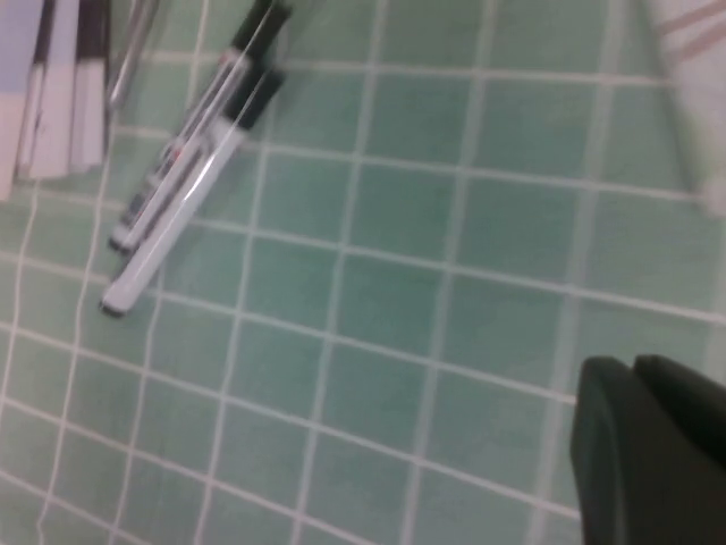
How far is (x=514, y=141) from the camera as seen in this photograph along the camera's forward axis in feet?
0.888

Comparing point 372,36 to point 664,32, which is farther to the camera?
point 372,36

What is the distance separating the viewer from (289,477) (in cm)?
30.5

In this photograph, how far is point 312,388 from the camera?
303mm

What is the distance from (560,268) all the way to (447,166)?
6.3cm

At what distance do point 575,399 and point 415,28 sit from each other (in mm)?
166

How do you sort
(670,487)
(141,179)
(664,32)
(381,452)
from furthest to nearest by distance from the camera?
(141,179), (381,452), (664,32), (670,487)

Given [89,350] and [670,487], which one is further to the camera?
[89,350]

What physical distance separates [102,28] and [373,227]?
18.9cm

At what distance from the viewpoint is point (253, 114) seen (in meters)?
0.323

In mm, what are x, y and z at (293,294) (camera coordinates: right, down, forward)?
(-28, 6, 311)

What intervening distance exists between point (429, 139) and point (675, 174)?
9.5 centimetres

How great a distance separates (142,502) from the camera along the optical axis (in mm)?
341

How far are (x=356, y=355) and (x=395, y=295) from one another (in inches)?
1.23

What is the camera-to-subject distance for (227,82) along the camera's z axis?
12.80 inches

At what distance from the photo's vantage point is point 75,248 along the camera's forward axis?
0.373m

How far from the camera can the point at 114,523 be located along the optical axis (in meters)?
0.348

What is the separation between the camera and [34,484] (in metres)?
0.375

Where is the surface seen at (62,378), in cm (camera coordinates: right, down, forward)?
(-15.6, 5.3, 37.1)

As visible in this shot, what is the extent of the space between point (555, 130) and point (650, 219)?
4.9 cm

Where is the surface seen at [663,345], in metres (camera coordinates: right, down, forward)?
(0.108, 0.023, 0.242)

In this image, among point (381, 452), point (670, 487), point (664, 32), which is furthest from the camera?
point (381, 452)

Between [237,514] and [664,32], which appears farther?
[237,514]
